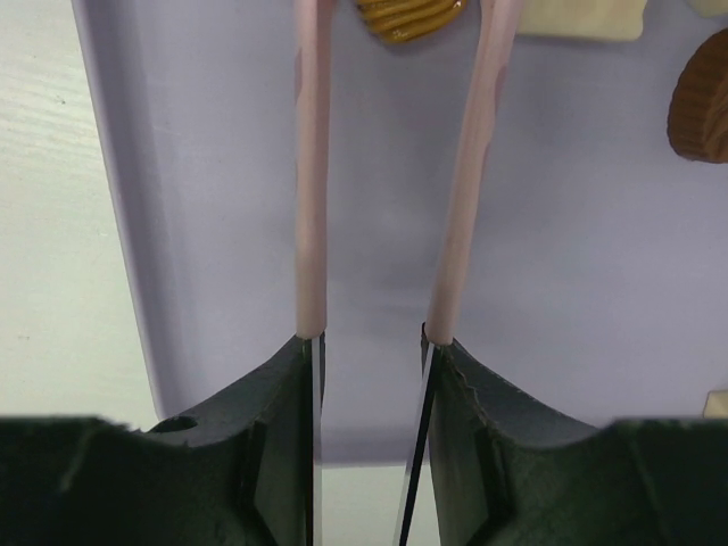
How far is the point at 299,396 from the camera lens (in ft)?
0.321

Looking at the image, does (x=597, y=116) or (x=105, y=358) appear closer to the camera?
(x=597, y=116)

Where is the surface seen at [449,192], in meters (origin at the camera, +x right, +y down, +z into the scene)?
(0.027, -0.025, 0.152)

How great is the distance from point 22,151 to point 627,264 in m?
0.193

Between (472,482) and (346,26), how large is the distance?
11.2 centimetres

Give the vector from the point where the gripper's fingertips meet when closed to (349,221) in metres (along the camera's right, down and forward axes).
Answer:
(-0.007, -0.034, 0.005)

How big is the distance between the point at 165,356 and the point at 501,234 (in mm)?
122

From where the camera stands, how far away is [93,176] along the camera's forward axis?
0.471 ft

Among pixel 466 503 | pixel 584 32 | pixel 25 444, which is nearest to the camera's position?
pixel 25 444

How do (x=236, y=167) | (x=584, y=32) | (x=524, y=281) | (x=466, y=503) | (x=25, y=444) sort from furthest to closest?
(x=524, y=281)
(x=236, y=167)
(x=584, y=32)
(x=466, y=503)
(x=25, y=444)

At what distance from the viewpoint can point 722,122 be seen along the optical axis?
5.27 inches

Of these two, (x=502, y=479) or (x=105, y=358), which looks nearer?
(x=502, y=479)

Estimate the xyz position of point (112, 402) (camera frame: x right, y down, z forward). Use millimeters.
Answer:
(-94, 48, 185)

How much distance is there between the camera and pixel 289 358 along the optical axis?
109 millimetres

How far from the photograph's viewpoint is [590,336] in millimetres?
186

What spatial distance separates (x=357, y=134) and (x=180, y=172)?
52 millimetres

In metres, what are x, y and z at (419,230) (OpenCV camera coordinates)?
(0.018, -0.014, 0.158)

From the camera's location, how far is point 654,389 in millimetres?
203

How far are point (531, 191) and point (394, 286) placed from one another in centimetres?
5.4

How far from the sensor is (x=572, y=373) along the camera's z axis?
0.194 m

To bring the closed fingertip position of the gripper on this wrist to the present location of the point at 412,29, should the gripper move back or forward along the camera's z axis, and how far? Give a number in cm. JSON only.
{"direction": "back", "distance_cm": 3.1}

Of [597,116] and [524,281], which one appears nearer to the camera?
[597,116]

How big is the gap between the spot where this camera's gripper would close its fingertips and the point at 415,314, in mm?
30

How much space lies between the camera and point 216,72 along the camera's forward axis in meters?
0.130

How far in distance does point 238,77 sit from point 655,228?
142 millimetres

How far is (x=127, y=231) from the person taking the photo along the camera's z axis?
14.6 cm

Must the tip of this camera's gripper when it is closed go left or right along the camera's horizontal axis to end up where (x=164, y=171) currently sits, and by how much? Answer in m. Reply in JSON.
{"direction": "left", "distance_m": 0.060}
